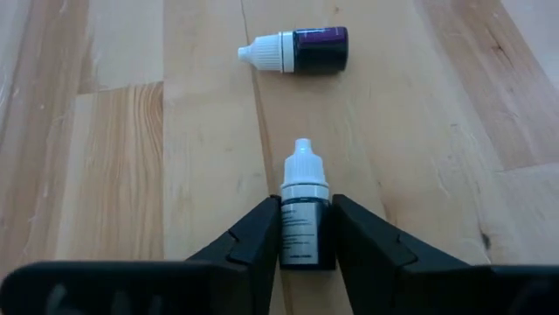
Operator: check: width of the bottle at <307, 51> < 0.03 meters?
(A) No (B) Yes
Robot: (B)
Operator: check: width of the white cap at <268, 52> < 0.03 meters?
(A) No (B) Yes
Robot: (B)
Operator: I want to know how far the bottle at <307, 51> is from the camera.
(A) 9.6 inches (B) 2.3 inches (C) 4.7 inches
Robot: (C)
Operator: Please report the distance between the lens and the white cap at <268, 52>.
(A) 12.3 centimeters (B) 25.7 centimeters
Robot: (A)
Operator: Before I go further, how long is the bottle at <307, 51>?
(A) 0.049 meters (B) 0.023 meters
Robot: (A)
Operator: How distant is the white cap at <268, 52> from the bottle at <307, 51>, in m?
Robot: 0.017 meters
